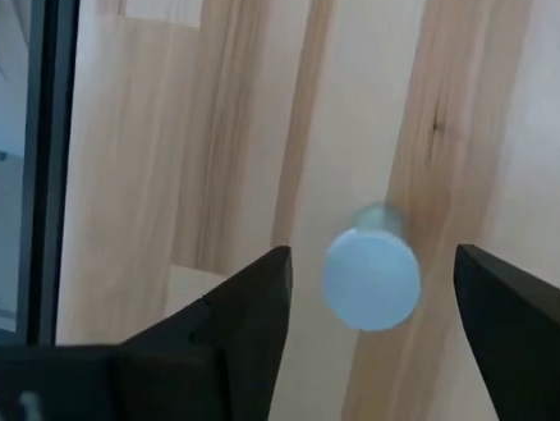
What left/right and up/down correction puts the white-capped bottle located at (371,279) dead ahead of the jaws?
left by 0.2 centimeters and down by 0.3 centimeters
